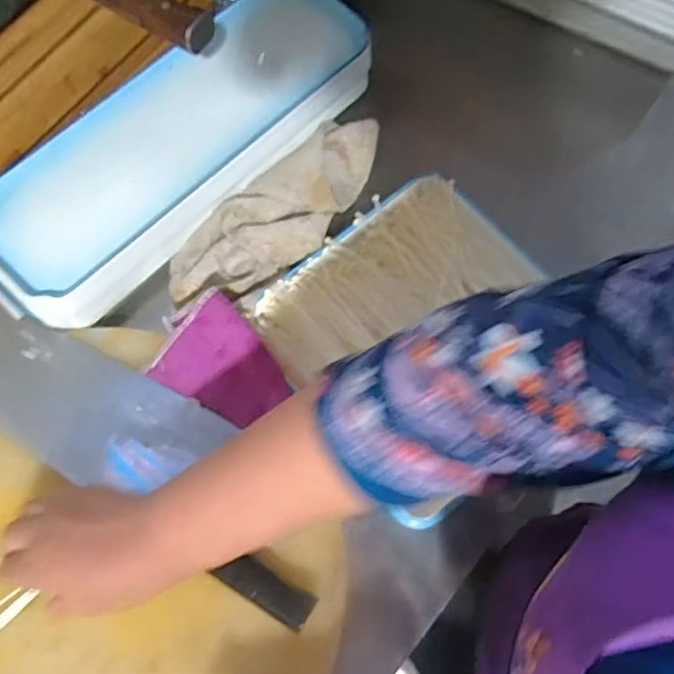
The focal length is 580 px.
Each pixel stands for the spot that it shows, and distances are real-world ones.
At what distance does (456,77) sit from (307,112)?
0.228 metres

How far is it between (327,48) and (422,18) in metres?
0.194

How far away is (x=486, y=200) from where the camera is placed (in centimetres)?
69.8

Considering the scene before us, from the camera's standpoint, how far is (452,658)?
1.048 metres

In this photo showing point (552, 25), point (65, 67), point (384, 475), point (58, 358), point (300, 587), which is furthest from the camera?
point (552, 25)

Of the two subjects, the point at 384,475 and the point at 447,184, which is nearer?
the point at 384,475

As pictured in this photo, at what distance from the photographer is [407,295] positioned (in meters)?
0.530

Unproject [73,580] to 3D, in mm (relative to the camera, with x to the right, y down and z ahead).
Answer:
(-161, 149, 325)

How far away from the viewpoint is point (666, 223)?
645mm

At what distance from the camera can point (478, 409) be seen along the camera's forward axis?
10.97 inches

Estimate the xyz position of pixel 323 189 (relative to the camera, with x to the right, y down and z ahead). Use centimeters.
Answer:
(-1.6, -13.3, 57.3)

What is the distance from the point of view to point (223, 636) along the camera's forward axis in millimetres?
402

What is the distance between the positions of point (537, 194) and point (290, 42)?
0.997 feet

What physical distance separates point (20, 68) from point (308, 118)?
25.9 centimetres

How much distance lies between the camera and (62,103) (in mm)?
558

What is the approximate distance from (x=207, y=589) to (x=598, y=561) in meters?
0.271

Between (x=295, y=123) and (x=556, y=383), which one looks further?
(x=295, y=123)

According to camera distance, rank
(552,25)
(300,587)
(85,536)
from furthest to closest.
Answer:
(552,25) > (300,587) > (85,536)

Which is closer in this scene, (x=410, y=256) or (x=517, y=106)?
(x=410, y=256)

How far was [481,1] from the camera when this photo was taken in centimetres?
72.2

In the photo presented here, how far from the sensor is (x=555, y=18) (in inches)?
27.18

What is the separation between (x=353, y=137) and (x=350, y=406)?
38.5cm

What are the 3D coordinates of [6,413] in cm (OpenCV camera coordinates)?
(-27.7, 6.5, 46.0)
